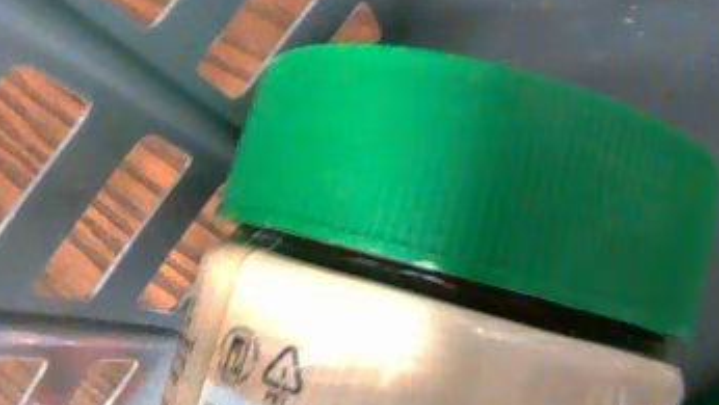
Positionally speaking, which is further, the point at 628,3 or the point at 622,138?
the point at 628,3

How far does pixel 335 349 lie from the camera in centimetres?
6.6

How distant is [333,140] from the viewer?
71mm

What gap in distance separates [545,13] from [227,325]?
96mm

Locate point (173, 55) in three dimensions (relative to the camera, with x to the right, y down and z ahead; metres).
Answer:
(-0.023, -0.018, 0.086)

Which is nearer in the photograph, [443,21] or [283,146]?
[283,146]

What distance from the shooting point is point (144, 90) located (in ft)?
0.280

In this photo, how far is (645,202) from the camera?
70 millimetres

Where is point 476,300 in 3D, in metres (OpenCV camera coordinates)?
(0.012, 0.010, 0.067)

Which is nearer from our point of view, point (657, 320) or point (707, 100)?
point (657, 320)

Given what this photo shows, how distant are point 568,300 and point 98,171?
0.192 feet

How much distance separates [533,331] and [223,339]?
3.2cm

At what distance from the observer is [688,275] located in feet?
0.245

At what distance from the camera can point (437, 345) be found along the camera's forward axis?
6.4 cm

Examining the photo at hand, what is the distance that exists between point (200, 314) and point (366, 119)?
0.094 feet

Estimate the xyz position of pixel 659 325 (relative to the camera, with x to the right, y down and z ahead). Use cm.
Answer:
(3.3, 1.3, 7.2)

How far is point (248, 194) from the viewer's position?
3.01 inches

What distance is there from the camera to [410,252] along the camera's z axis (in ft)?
0.218

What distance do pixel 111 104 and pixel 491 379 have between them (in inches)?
2.13

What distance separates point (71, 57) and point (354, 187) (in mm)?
34

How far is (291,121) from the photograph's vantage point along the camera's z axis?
7.5 cm
